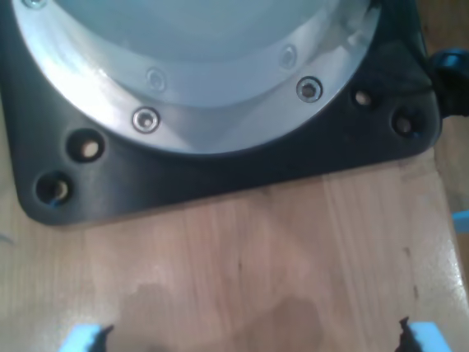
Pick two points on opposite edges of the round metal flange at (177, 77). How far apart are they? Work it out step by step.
Real size ≈ 9.5 cm
Endpoints: (45, 77), (350, 77)
Size in the image = 350 − 45 = 305 px
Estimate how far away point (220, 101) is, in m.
0.126
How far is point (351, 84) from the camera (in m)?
0.161
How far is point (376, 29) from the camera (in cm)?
15.6
